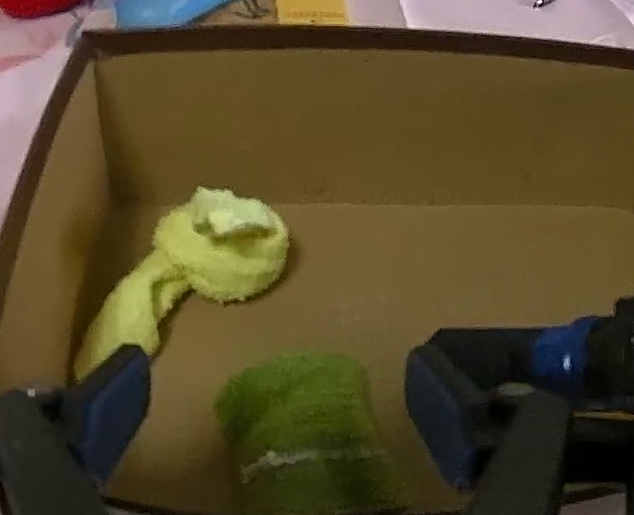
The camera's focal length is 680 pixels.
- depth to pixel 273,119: 322 mm
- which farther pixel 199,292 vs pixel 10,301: pixel 199,292
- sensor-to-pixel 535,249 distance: 356 mm
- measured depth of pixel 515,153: 351 mm
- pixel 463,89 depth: 319 mm
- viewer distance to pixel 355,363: 271 mm
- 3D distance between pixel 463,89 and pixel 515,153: 54 mm
